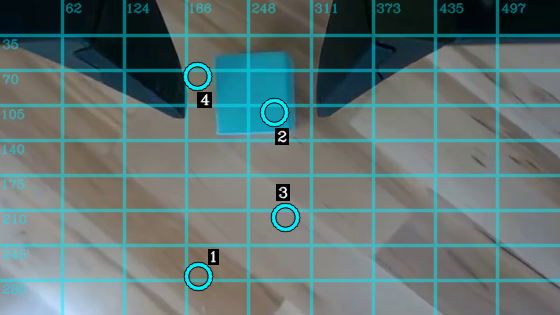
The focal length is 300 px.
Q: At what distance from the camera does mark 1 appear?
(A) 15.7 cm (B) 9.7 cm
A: A
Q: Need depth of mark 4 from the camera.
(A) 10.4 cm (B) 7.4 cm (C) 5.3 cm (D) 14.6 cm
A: D
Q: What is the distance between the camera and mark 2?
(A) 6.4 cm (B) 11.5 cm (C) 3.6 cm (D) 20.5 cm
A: B
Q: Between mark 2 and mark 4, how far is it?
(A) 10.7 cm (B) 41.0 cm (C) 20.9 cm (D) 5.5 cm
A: D
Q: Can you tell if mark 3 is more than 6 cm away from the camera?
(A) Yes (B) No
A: A
